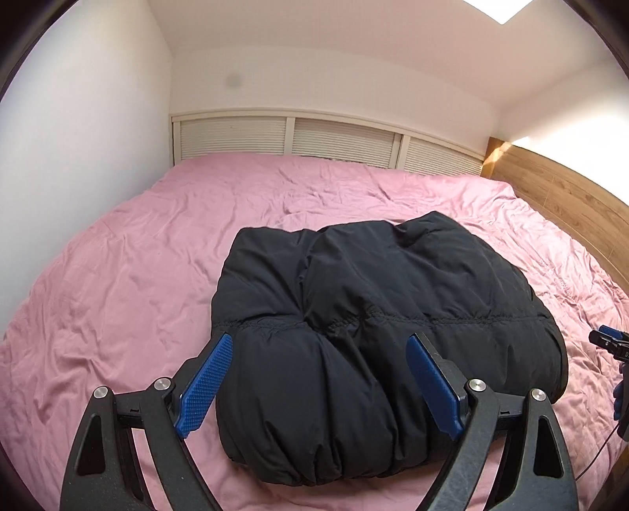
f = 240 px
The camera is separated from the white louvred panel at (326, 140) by 135 centimeters.
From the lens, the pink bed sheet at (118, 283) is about 35 centimeters away.
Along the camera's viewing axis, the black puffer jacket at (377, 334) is 21 centimeters out.
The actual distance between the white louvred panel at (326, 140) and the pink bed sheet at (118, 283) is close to 137 centimeters.
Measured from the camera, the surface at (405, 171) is 119 centimeters away.
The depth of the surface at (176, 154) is 127 centimeters.
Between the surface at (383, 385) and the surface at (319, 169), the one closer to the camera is the surface at (383, 385).
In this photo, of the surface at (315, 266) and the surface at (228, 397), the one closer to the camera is the surface at (228, 397).
